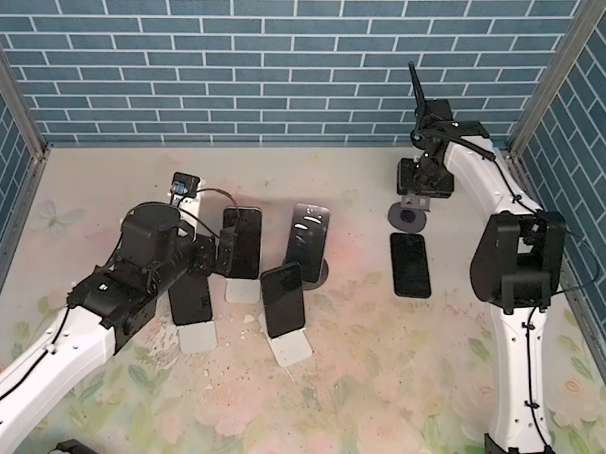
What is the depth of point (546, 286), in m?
0.655
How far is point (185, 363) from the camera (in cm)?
89.7
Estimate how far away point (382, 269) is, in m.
1.027
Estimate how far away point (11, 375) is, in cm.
47.3
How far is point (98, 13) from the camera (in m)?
1.006
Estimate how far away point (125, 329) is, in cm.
56.6
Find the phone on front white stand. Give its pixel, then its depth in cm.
(285, 320), 88.6 cm
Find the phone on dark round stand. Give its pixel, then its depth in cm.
(309, 237), 95.2 cm
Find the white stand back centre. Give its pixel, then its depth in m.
(245, 290), 0.978 m
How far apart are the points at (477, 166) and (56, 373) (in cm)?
61.0
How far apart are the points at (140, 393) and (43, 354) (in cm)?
41.3
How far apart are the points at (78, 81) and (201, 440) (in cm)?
79.7
